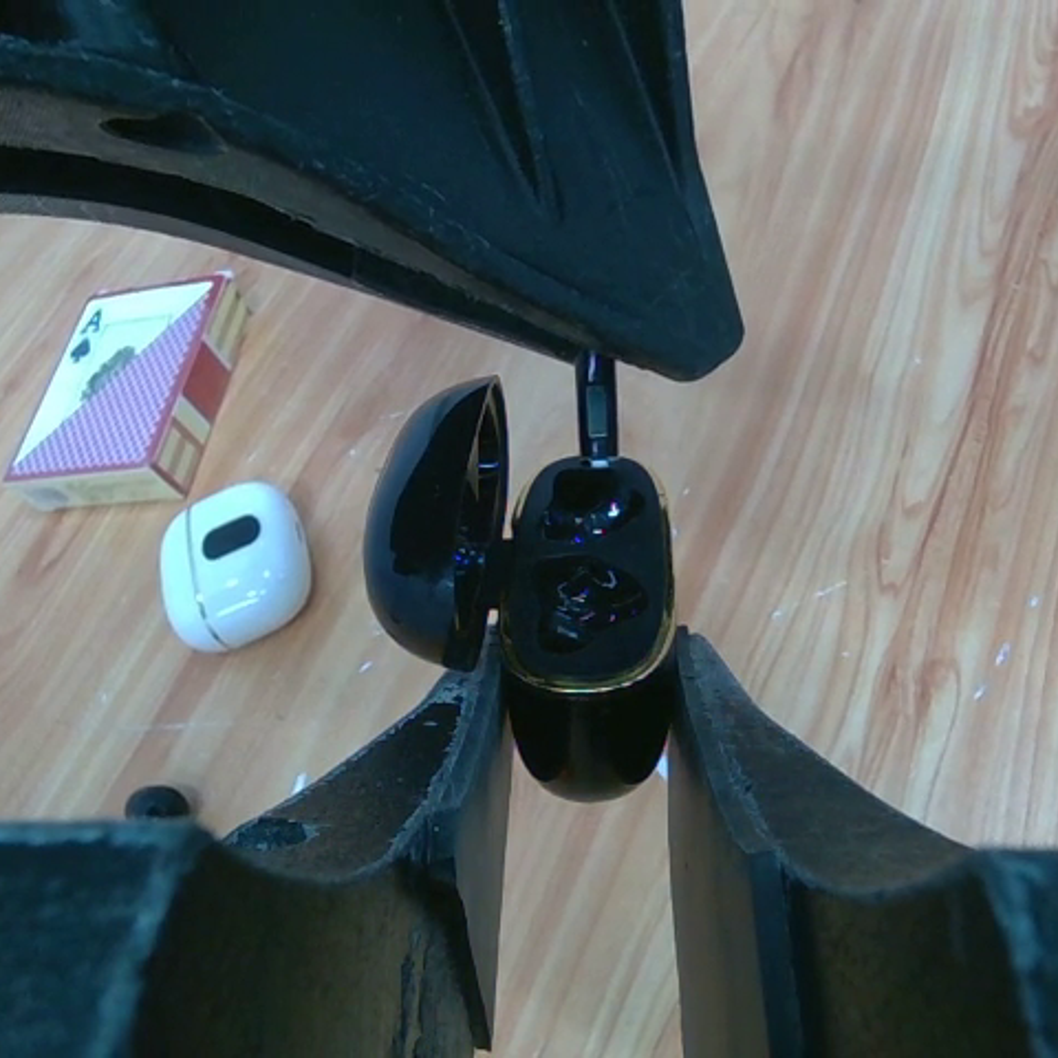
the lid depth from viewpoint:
0.12 m
